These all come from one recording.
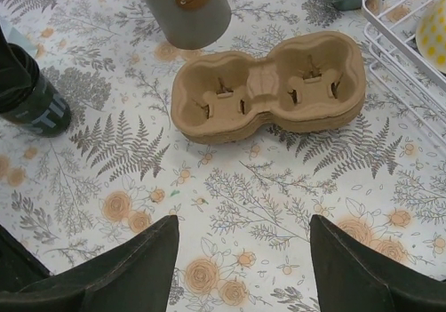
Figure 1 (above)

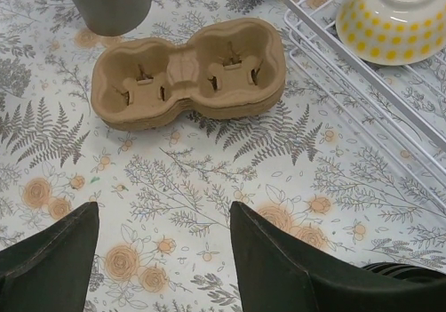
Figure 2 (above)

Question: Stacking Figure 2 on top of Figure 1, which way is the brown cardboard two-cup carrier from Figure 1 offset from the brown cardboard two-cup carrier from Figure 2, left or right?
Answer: Right.

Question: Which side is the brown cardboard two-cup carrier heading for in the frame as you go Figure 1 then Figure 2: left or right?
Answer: Left.

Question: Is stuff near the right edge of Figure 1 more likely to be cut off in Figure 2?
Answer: No.

